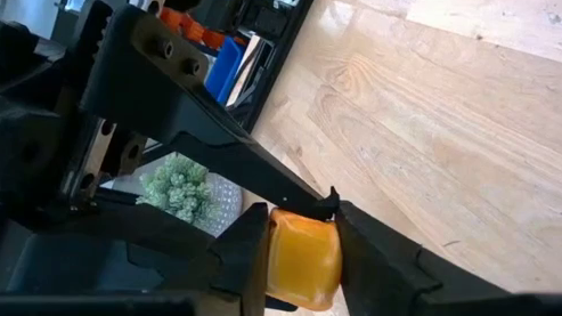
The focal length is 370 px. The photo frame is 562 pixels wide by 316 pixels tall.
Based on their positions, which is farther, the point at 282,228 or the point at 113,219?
the point at 113,219

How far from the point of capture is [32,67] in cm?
10.0

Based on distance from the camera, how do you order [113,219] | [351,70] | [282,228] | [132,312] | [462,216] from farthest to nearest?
[351,70] > [462,216] > [113,219] > [282,228] > [132,312]

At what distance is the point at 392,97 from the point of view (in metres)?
0.348

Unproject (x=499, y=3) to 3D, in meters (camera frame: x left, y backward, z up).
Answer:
(-0.161, -0.277, 0.114)

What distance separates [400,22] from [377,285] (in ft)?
1.127

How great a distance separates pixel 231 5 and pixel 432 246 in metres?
0.393

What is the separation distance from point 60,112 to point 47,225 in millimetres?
34

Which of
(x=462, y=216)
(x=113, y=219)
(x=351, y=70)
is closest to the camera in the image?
(x=113, y=219)

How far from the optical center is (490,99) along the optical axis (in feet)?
0.870

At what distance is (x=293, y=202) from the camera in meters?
0.105

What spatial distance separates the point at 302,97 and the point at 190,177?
18.6cm

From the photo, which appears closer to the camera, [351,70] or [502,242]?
[502,242]

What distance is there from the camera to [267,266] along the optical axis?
9.2 centimetres

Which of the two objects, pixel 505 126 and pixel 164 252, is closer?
pixel 164 252

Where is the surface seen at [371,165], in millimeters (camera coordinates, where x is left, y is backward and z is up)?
(-84, -351, -7)

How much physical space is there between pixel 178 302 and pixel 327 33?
477 millimetres

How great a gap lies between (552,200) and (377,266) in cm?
20.0

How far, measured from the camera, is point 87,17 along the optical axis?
0.104m

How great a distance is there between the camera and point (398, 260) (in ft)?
0.227

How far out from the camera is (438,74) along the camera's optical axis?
31.0 cm

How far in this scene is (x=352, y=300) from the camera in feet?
0.288

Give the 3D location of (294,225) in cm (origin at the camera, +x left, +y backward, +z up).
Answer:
(-0.3, -9.5, -1.7)
